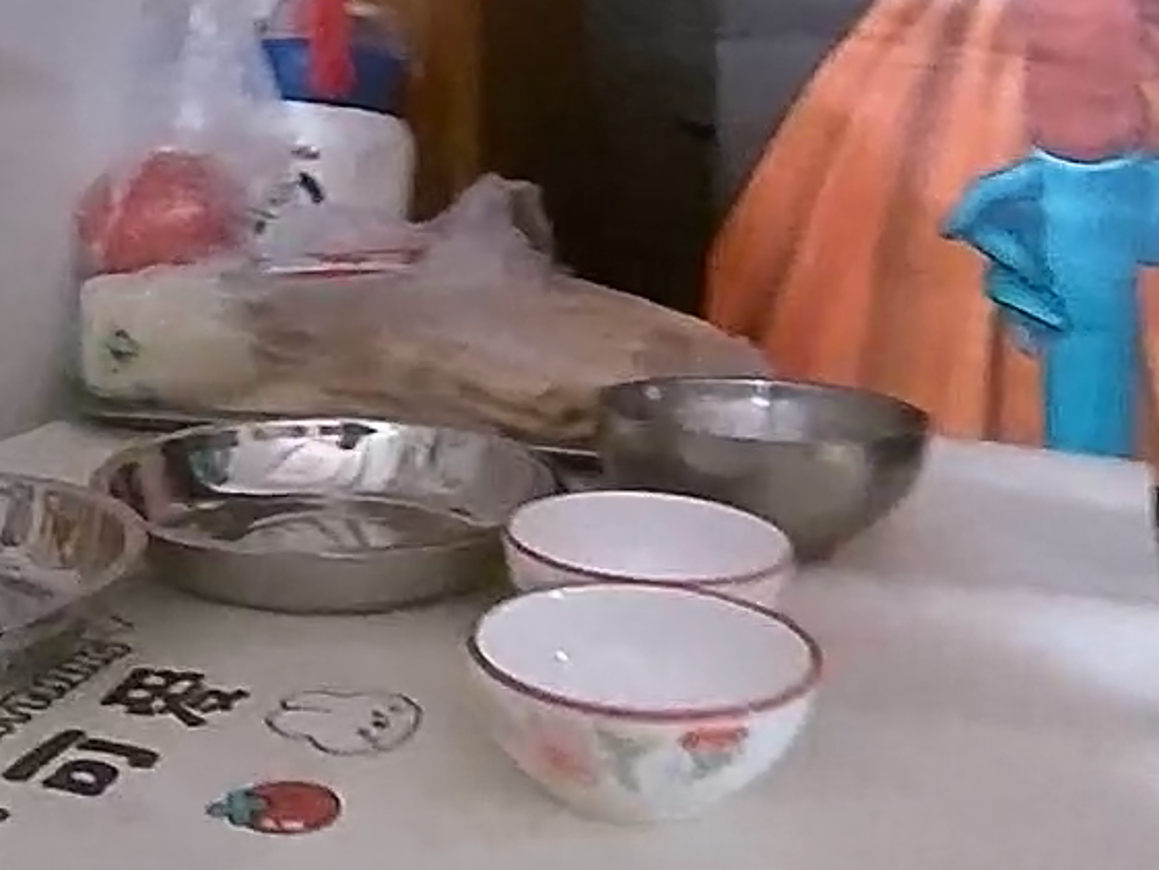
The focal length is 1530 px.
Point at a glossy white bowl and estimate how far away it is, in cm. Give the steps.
Location: (619, 749)
Edge pixels: (483, 705), (813, 705)
Size in pixels = 813 − 483 = 330 px
Physical size ≈ 7.7 cm
Depth = focal length × physical size ÷ size in pixels = 1530 × 7.7 ÷ 330 = 35.7 cm
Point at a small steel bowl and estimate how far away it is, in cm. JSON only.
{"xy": [254, 497], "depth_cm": 57.4}
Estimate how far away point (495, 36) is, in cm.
82.8
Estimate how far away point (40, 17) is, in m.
0.658
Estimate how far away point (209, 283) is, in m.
0.659
